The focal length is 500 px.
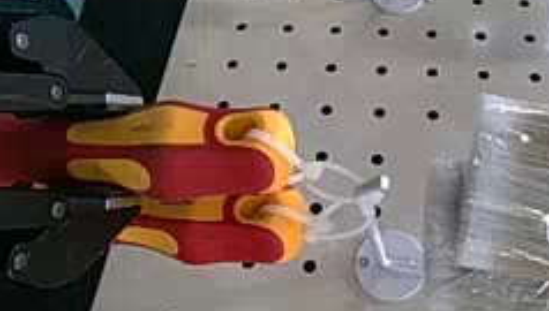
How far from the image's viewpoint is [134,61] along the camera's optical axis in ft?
1.080

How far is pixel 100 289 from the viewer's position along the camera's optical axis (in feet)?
0.808

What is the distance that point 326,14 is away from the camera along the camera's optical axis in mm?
308

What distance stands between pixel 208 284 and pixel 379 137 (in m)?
0.112

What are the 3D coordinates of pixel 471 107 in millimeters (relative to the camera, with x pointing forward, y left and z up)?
(262, -108, 27)

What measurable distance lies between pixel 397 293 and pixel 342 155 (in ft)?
0.251

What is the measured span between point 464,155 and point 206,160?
0.170m

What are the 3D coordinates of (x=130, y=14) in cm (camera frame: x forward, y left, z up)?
(35.4, 9.6, 9.6)

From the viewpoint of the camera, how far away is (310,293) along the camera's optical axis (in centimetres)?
22.9

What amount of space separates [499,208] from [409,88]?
145 mm

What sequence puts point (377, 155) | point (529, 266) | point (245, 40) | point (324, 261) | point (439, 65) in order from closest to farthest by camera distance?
point (529, 266) < point (324, 261) < point (377, 155) < point (439, 65) < point (245, 40)

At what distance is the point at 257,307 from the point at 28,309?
114mm

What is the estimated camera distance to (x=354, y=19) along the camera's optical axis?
303mm

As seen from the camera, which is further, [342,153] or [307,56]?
[307,56]

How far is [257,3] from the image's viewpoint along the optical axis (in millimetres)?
321

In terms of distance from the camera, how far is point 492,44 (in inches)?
11.02

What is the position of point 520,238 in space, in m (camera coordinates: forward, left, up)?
(0.139, -0.072, -0.024)

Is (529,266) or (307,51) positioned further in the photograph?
(307,51)

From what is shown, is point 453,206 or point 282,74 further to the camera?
point 282,74

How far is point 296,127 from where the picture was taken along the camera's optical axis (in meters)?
0.271

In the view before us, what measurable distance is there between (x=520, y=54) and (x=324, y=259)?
165mm

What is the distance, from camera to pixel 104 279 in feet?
0.813

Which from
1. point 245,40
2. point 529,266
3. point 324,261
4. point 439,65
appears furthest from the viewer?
point 245,40
